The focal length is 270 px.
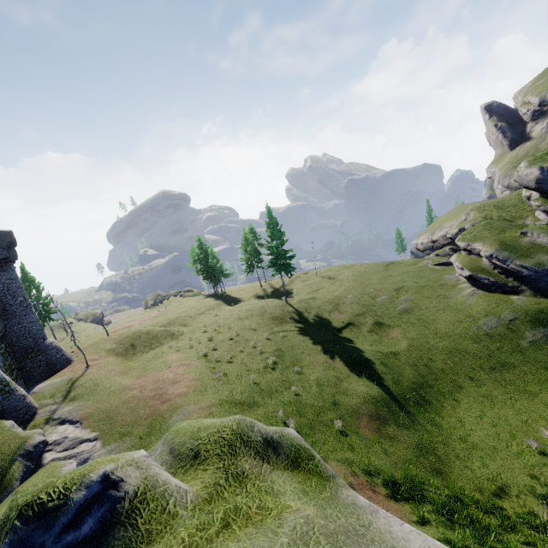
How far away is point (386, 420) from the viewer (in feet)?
66.0

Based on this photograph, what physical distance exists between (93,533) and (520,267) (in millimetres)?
37777

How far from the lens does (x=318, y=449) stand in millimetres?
16578

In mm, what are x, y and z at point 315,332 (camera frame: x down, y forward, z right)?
(7158, 33438, 5068)

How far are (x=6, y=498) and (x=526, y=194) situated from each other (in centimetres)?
5283

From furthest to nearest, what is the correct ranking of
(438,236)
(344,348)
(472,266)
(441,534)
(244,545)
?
(438,236) → (472,266) → (344,348) → (441,534) → (244,545)

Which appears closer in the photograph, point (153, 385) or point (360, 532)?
point (360, 532)

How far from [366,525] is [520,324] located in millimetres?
32398

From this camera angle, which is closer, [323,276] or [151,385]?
[151,385]

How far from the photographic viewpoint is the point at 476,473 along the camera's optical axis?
16484 millimetres

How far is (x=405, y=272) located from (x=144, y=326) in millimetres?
43097

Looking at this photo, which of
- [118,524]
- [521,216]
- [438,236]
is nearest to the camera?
[118,524]

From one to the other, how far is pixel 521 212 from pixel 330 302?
90.4 feet

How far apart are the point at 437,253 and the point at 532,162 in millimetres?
17021

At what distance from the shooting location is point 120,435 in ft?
61.4

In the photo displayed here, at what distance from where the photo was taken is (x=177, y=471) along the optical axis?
3.45 metres

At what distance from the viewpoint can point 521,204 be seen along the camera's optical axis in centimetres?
3753

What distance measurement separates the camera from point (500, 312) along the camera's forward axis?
1079 inches

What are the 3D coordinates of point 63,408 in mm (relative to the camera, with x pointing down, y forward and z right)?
(10920, 22328, -17130)

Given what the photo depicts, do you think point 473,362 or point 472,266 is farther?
point 472,266

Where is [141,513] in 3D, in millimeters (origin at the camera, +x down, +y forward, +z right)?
(1935, 2215, -1069)

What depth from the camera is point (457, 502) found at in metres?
14.2

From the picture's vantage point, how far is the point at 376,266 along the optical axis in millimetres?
51531
